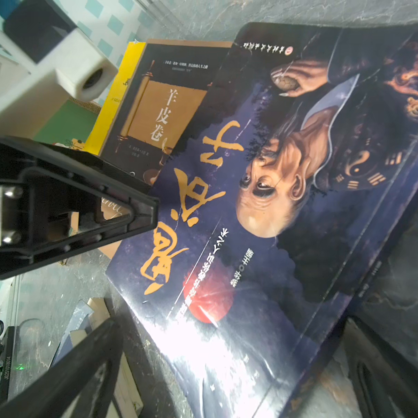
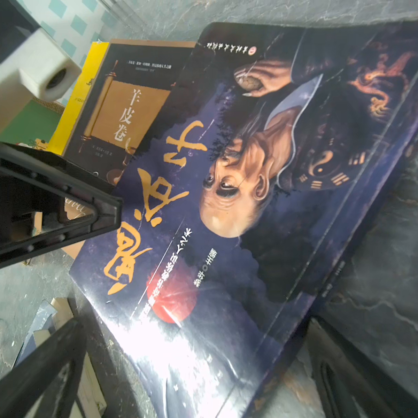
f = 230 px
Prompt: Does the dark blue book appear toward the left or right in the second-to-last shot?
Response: Right.

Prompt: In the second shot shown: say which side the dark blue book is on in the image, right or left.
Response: Right.

